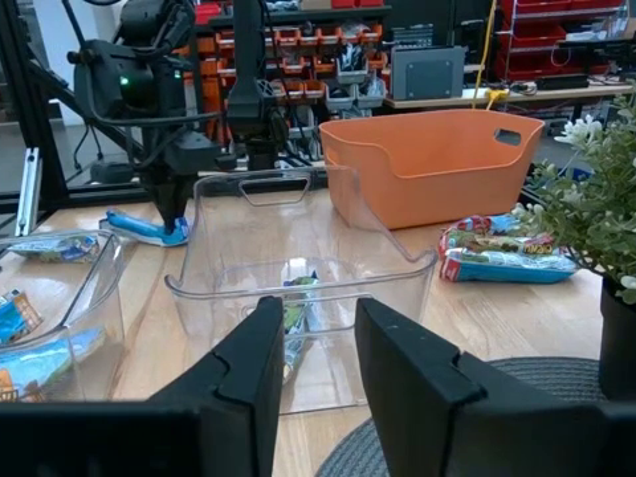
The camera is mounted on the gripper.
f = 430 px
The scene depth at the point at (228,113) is 668mm.
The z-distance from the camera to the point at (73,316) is 230mm.
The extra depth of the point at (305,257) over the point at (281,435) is 228mm.
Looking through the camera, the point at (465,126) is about 693mm away.
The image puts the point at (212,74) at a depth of 2258mm.
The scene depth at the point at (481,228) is 504mm.
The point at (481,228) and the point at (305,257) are 201mm apart.
